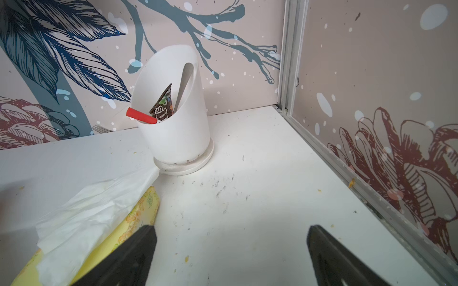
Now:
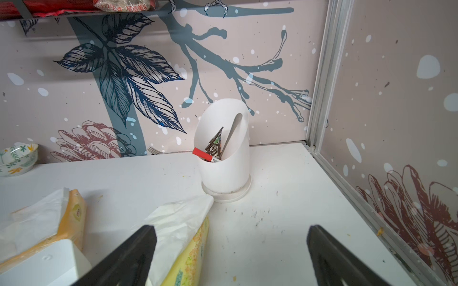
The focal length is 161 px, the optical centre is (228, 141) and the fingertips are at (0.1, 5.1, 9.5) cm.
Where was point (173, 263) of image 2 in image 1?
[88, 255]
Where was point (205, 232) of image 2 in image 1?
[151, 209]
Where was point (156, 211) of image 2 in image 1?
[80, 194]
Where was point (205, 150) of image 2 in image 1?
[149, 113]
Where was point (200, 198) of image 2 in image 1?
[141, 170]
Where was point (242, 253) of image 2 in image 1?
[199, 229]
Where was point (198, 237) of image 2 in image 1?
[134, 217]
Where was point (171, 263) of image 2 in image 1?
[83, 256]
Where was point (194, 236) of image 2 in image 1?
[127, 216]
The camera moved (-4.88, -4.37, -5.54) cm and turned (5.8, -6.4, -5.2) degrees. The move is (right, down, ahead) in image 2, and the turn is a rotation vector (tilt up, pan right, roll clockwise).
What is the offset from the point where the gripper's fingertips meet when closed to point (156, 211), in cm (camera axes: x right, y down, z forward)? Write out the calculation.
Same point in image 1: (80, 194)
Lens distortion: small
With the camera's turn undone = (80, 194) rotated by (-5.8, 6.4, 5.2) degrees = (102, 195)
Disparity in x = 102 - 156 = -54 px
Pixels from centre = 102 - 228 = -126 px
Depth = (focal length * move right - pixels from centre * move ahead) / disparity = (161 * (-4.88) - (-126) * (-5.54)) / (-54) = (-785.68 - 698.04) / (-54) = -1483.72 / (-54) = 27.5 cm
Right of the camera ~ -12.4 cm
Down from the camera ~ 11.2 cm
Offset = (right, down, depth) - fingertips = (-12.4, 11.2, 27.5) - (0.1, 5.1, 9.5) = (-12.5, 6.1, 18.0) cm
Between the fingers? no
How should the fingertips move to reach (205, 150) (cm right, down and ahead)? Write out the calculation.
Same point in image 1: (149, 113)
Lens distortion: small
With the camera's turn undone = (149, 113) rotated by (-5.8, 6.4, 5.2) degrees = (173, 125)
Disparity in x = 173 - 205 = -32 px
Pixels from centre = 173 - 228 = -55 px
Depth = (focal length * move right - pixels from centre * move ahead) / disparity = (161 * (-4.88) - (-55) * (-5.54)) / (-32) = (-785.68 - 304.7) / (-32) = -1090.38 / (-32) = 34.1 cm
Right of the camera ~ -5.1 cm
Down from the camera ~ 1.7 cm
Offset = (right, down, depth) - fingertips = (-5.1, 1.7, 34.1) - (0.1, 5.1, 9.5) = (-5.2, -3.4, 24.6) cm
Between the fingers? no
